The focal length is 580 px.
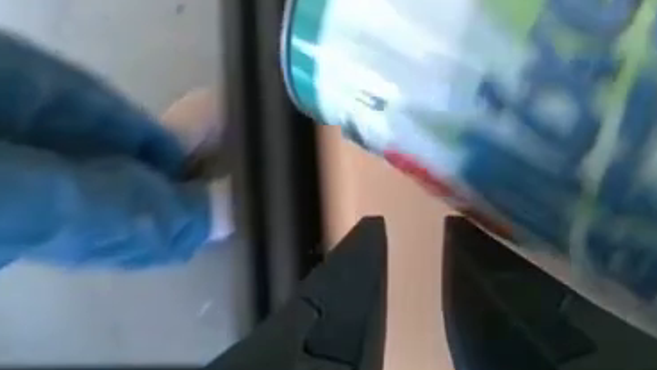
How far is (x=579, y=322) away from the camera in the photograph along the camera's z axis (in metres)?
0.064

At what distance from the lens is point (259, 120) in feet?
0.485

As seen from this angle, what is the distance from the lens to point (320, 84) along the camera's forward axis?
0.088 meters

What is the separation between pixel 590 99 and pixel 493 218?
0.022 meters

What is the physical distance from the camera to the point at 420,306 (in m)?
0.133

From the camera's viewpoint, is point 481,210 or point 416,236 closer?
point 481,210

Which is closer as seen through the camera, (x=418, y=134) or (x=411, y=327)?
(x=418, y=134)

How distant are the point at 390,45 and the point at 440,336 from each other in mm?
77

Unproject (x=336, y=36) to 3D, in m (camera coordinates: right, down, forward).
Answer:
(0.001, -0.021, 0.082)

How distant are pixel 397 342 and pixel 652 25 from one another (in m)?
0.093

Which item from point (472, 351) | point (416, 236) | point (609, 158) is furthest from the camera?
point (416, 236)

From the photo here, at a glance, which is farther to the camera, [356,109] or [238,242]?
[238,242]

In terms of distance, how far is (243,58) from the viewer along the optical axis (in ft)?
0.493

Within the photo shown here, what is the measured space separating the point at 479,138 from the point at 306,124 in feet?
0.253

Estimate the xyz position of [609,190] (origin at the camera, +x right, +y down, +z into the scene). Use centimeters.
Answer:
(3.4, 0.1, 6.7)

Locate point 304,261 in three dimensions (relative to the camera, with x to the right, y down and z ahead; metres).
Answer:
(-0.006, 0.018, 0.143)

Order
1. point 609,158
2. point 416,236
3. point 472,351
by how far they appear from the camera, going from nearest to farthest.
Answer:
point 609,158 → point 472,351 → point 416,236

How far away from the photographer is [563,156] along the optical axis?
6.9 centimetres

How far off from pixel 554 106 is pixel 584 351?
1.10 inches

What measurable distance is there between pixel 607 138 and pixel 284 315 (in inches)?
1.69

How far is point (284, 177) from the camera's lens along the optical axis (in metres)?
0.145

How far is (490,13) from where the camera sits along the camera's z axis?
0.229ft

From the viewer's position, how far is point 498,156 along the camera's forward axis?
74 millimetres
